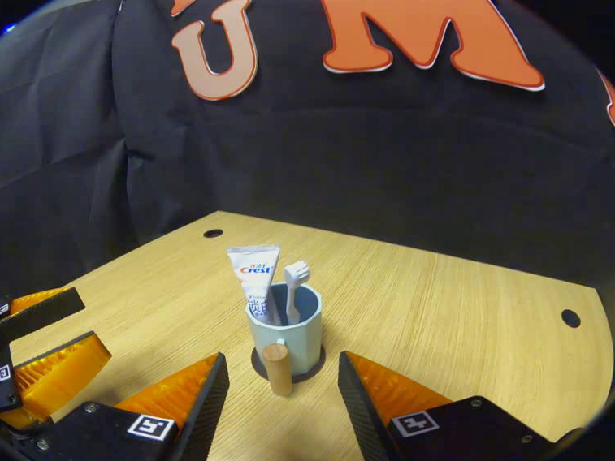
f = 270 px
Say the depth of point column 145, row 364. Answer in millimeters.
260

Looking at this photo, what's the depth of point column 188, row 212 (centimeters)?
79.6

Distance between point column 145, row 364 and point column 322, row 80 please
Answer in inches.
22.6

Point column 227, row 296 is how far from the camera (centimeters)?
40.6

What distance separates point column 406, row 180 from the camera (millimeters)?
423

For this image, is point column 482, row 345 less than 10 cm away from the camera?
No

